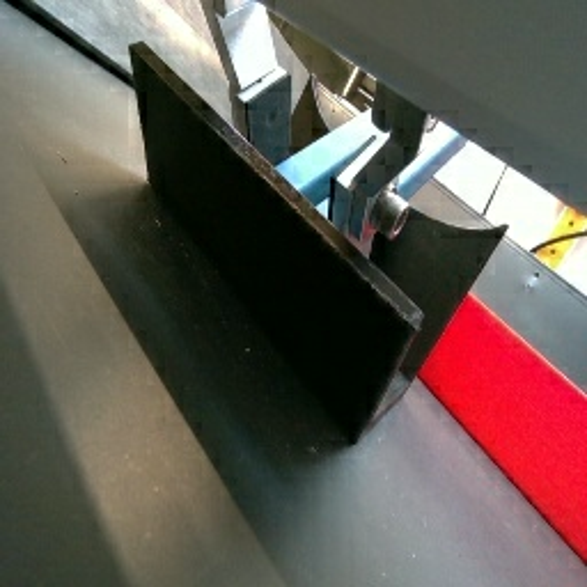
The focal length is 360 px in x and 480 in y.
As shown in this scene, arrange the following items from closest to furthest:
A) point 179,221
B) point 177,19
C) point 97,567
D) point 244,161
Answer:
point 97,567, point 244,161, point 179,221, point 177,19

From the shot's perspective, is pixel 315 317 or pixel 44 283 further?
pixel 315 317

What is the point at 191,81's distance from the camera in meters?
0.367

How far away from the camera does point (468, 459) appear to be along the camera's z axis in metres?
0.173

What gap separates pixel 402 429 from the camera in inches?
5.64

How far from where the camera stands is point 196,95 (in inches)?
4.51

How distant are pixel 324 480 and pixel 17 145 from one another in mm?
114

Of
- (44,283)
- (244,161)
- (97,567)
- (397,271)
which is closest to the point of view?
(97,567)

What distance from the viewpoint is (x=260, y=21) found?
0.412ft

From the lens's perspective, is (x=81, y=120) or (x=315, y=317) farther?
(x=81, y=120)

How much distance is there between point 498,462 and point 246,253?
0.175 meters

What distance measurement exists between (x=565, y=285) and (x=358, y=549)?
22.67 inches

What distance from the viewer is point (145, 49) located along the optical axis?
12.5 cm

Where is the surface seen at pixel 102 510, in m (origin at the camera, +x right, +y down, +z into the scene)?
(-0.025, 0.022, 0.049)

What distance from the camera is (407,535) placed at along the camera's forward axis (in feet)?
0.303

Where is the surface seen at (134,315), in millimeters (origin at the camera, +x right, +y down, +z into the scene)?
(-36, 4, 84)

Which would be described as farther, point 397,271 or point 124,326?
point 397,271

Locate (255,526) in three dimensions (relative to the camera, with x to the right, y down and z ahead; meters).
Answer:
(-0.006, 0.031, 0.064)

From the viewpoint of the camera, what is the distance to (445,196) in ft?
1.915

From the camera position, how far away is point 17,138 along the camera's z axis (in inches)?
4.28

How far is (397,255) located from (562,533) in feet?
0.443

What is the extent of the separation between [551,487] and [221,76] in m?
0.412

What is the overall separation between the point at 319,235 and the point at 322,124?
0.126 meters
